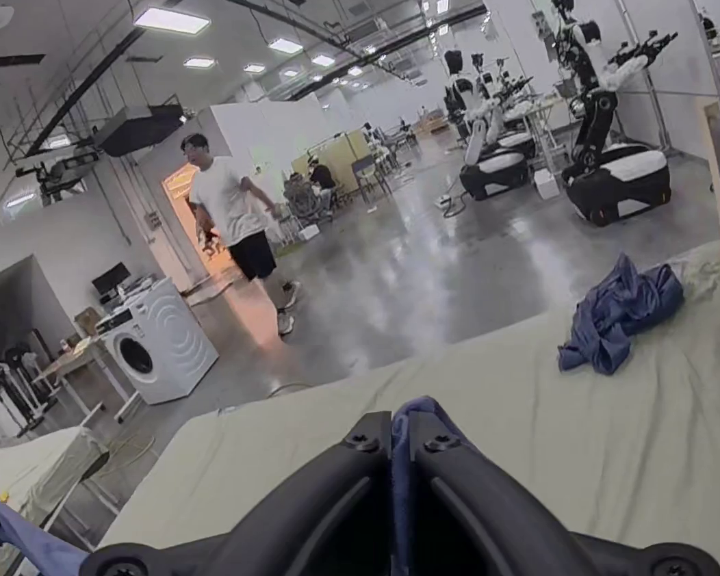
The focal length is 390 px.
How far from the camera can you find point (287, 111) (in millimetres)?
7539

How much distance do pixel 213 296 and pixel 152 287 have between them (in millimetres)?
3164

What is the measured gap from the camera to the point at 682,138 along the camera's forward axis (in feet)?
7.098

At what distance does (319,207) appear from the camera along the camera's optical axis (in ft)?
22.390

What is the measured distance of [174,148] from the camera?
7.140m

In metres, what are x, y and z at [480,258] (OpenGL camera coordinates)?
(0.858, 0.203, -2.687)

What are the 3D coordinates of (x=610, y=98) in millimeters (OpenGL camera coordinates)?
(1547, 1170, -1886)

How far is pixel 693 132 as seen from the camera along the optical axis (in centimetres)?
196.8

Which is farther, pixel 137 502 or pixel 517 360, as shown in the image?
pixel 137 502

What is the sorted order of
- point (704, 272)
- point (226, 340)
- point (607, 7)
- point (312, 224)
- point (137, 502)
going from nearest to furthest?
point (704, 272)
point (137, 502)
point (607, 7)
point (226, 340)
point (312, 224)

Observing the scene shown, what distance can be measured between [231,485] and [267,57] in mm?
8396

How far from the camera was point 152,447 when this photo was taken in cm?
234.5

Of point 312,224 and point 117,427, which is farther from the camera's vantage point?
point 312,224

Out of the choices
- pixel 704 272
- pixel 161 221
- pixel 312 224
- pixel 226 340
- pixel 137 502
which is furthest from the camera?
pixel 161 221

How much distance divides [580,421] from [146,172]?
28.754 feet

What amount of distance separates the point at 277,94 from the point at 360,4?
2.672 m

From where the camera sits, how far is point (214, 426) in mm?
1288

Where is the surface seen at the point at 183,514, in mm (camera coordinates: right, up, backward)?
(-496, -628, -898)

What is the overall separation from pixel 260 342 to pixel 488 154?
3000mm

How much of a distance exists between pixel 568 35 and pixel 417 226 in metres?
2.672

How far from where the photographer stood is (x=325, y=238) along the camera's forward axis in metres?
6.009

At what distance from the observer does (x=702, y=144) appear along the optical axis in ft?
6.263
